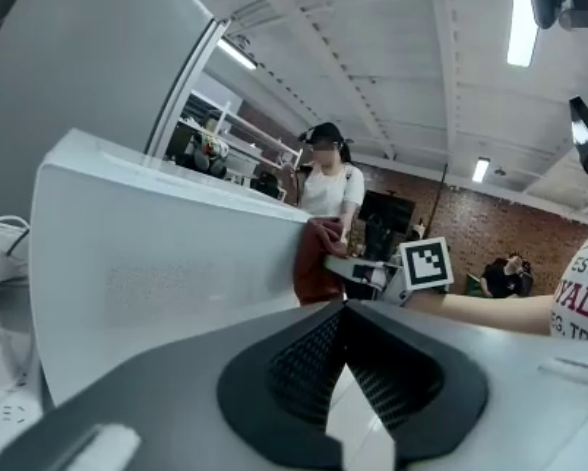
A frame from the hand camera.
Report the point-to-point distance between pixel [394, 25] and pixel [511, 47]. (Unit: centimeters) Approx. 118.2 cm.
Report the point-to-point distance between pixel [275, 40] and pixel [145, 278]. (Unit: centimeters) Approx. 344.7 cm.
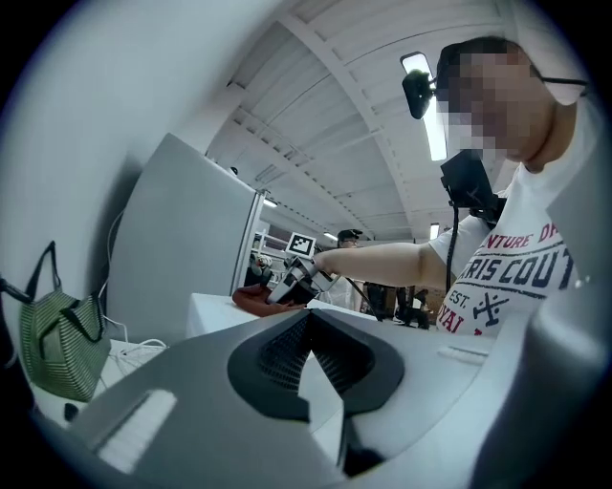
Report the point-to-point distance between pixel [321, 200] and pixel [269, 261]. (Unit: centimeters) Approx. 214.3 cm.
Report the point-to-point distance between pixel [253, 199] and pixel [190, 237]. (Unit: centimeters) Approx. 37.2 cm.
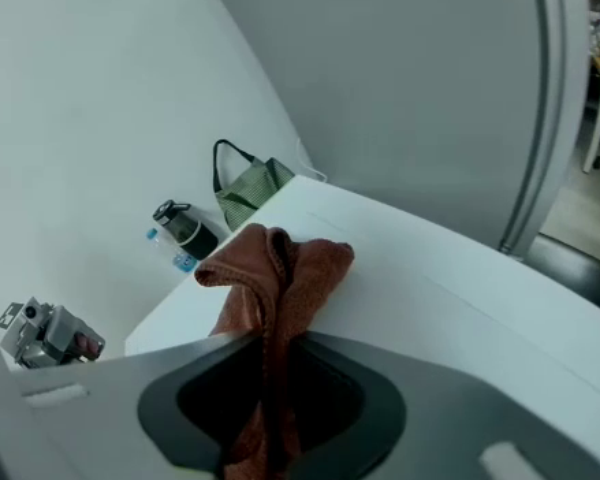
Report the point-to-point distance between pixel [438, 104] and pixel [372, 103]. (Unit: centimeters) Approx. 11.7 cm.
Report the point-to-point distance between pixel [142, 147] and pixel [308, 201]. (Unit: centimeters) Approx. 49.4 cm.
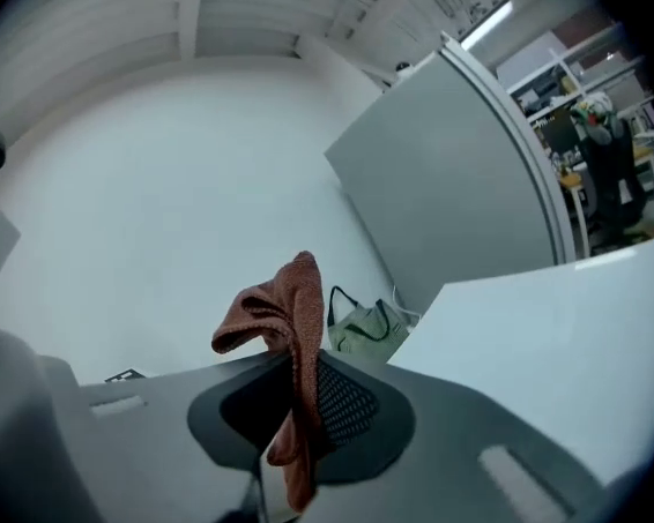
Report the point-to-point distance between pixel [329, 102] and pixel [411, 127]. (Unit: centimeters) Approx. 90.8 cm.
Report the point-to-point distance between pixel [333, 404] and pixel [178, 163]. (Unit: centimeters) Approx. 81.5 cm.
